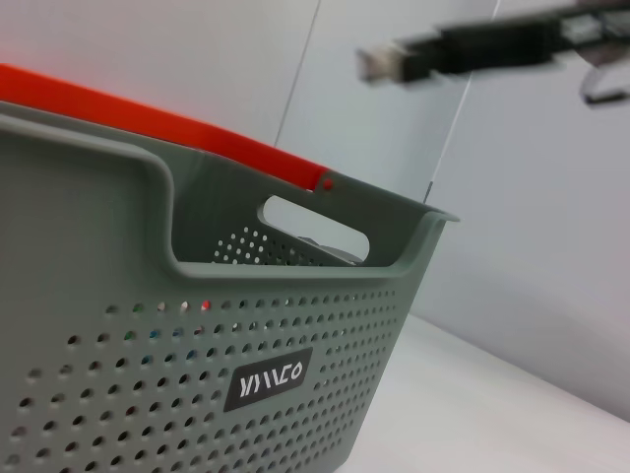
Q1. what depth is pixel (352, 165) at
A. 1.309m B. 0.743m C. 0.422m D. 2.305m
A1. B

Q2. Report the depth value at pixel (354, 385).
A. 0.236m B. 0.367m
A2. B

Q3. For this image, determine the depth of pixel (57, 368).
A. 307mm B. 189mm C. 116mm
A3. B

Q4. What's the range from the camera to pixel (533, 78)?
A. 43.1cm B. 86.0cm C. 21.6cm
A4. B

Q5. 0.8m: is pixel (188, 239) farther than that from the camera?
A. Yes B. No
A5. B

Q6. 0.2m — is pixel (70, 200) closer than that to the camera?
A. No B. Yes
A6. B

